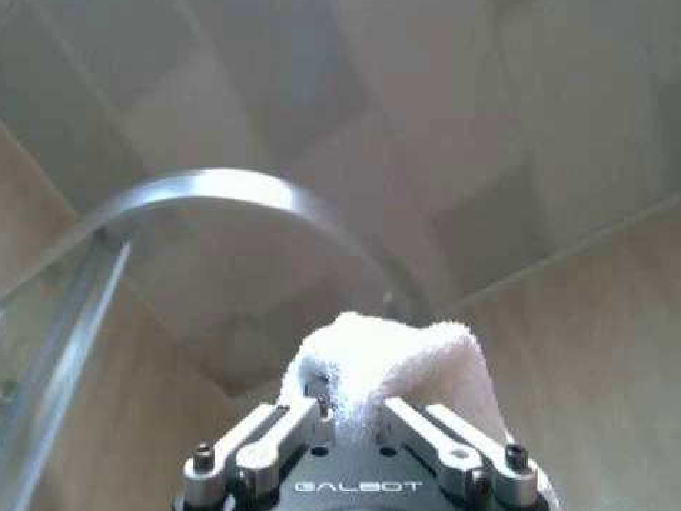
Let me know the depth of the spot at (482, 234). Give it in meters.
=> 1.305
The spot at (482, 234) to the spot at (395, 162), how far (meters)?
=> 0.306
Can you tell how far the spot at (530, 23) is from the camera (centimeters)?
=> 103.6
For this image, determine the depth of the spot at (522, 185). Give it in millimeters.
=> 1229
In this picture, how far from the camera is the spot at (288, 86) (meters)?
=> 1.101
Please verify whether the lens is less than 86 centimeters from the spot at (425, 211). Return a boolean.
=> False
